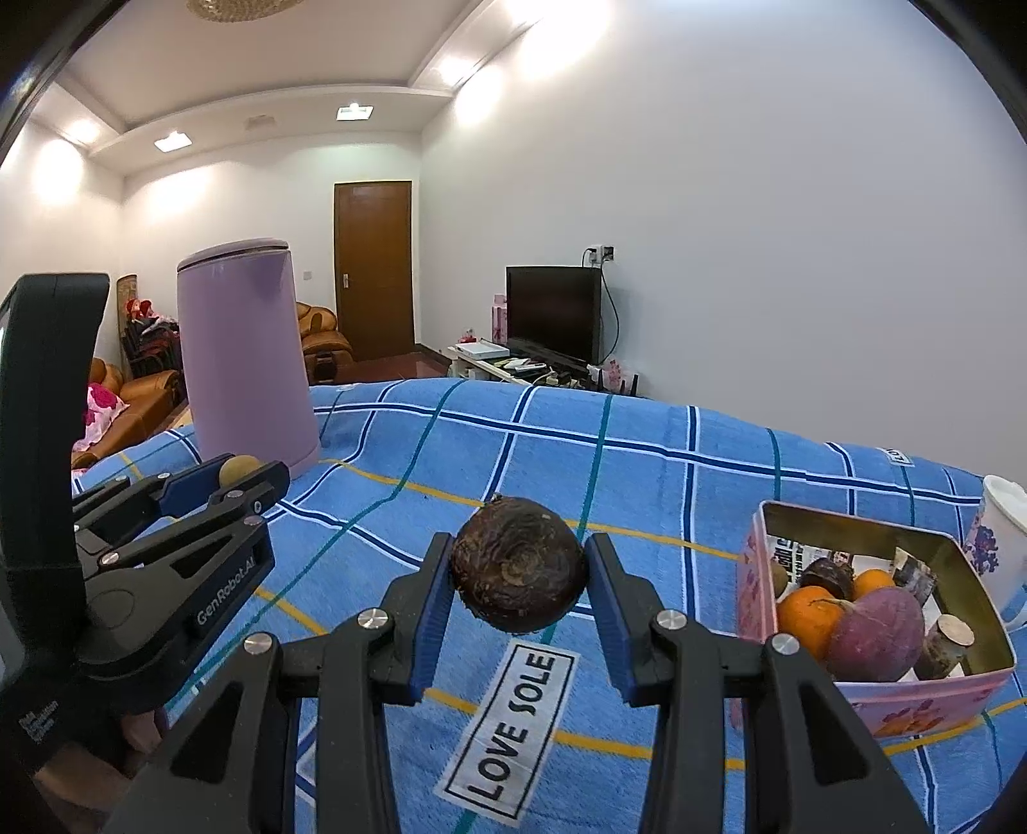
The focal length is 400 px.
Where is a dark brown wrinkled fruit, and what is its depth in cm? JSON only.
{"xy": [518, 565], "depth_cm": 10.1}
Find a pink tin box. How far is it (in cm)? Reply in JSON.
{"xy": [758, 597], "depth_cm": 16.8}
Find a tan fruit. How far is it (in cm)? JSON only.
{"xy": [236, 472], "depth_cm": 15.2}
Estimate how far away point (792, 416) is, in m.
1.076
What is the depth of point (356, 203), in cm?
349.4
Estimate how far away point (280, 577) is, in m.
0.213
